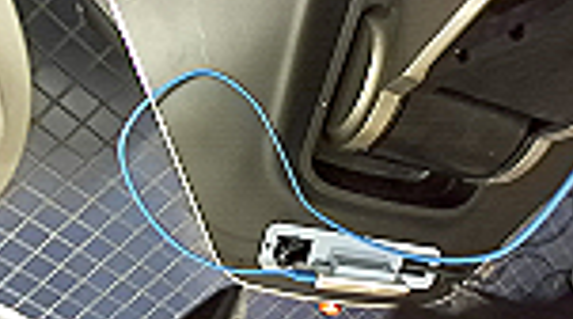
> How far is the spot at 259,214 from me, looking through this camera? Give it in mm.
roughly 350 mm
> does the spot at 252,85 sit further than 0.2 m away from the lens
yes
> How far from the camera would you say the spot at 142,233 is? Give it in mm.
roughly 676 mm
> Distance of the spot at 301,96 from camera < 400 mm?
yes
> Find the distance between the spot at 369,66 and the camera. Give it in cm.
roughly 26 cm
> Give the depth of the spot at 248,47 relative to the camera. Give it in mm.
roughly 309 mm
